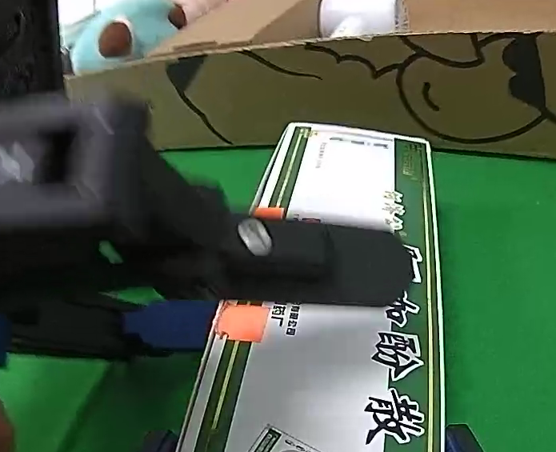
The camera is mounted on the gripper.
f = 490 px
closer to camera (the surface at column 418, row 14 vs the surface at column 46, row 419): the surface at column 46, row 419
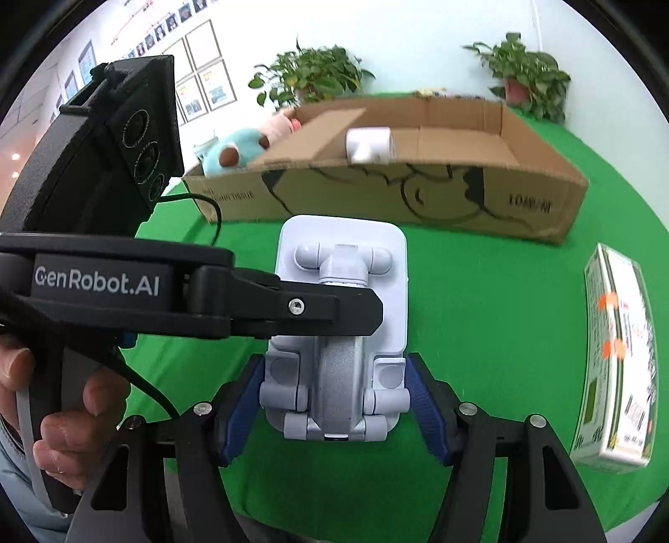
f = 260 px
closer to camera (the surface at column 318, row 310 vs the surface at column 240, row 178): the surface at column 318, row 310
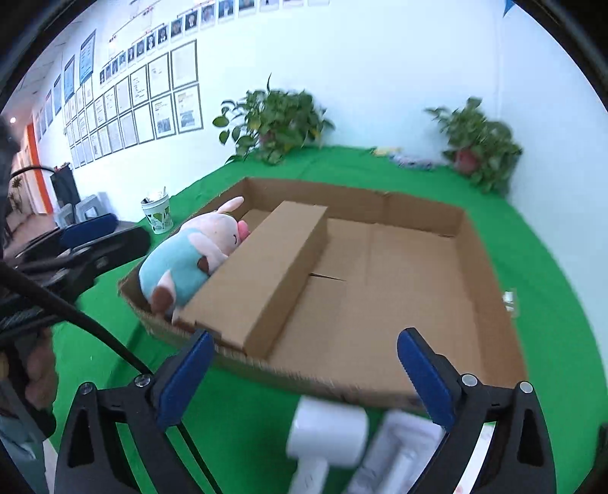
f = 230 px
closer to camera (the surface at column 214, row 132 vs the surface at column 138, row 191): the surface at column 214, row 132
